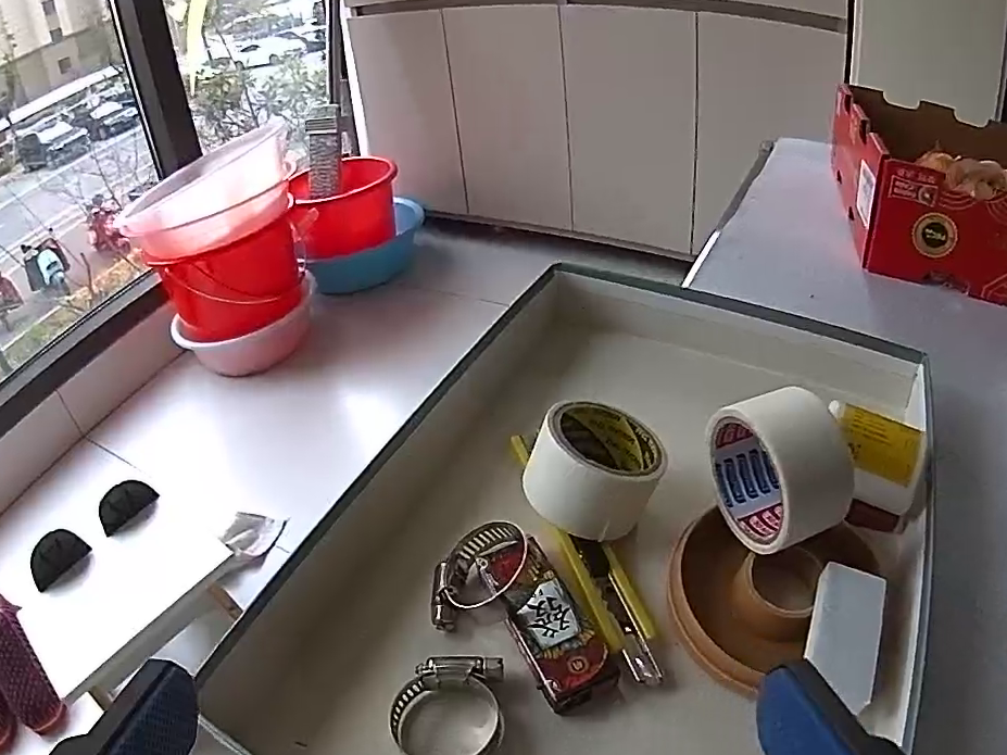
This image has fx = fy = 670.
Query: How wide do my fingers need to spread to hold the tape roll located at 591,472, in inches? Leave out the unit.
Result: 1.7
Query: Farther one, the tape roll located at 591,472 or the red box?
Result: red box
